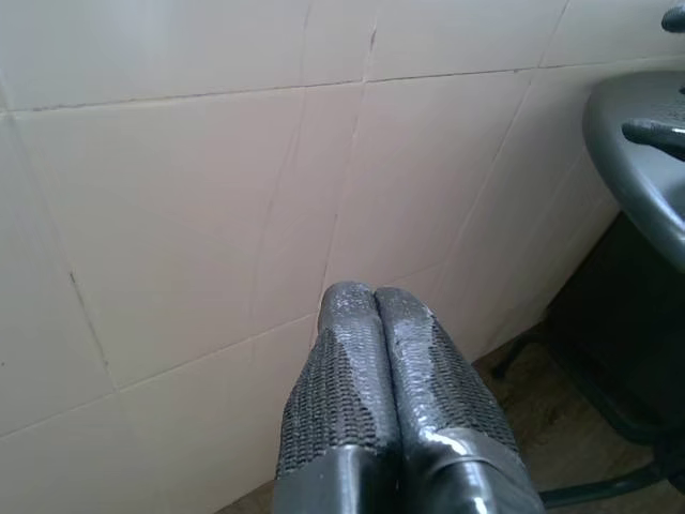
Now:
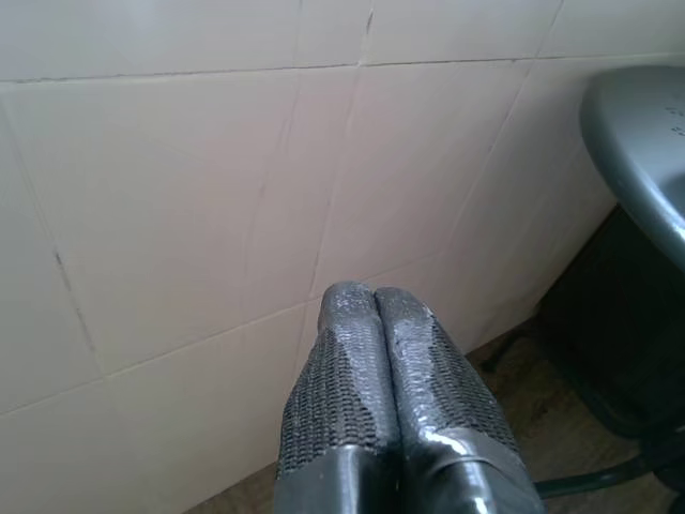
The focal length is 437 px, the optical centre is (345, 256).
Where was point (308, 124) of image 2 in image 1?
[314, 140]
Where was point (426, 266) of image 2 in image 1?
[433, 274]
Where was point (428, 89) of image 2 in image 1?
[432, 101]
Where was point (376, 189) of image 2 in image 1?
[382, 200]
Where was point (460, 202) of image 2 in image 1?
[466, 211]
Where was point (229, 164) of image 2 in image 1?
[237, 181]
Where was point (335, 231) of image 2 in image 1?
[342, 243]
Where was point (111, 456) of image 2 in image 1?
[125, 469]
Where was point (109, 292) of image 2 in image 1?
[122, 308]
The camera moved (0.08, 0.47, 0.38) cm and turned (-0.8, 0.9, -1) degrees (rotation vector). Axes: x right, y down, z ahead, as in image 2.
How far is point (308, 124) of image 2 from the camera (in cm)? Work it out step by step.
In image 1: (314, 140)
Lens distortion: small
Without the rotation = (314, 140) rotated by (0.8, -0.9, 1) degrees = (309, 133)
Shift in y = 133 - 124 = 9 px, too small to triangulate
Depth by eye ~ 31.1 cm
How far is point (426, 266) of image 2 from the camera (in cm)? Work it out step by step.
In image 1: (433, 274)
Lens distortion: small
Without the rotation = (433, 274) rotated by (0.8, -0.9, 1) degrees = (426, 269)
Shift in y = 269 - 266 = 3 px, too small to triangulate
Depth by eye ~ 56.0 cm
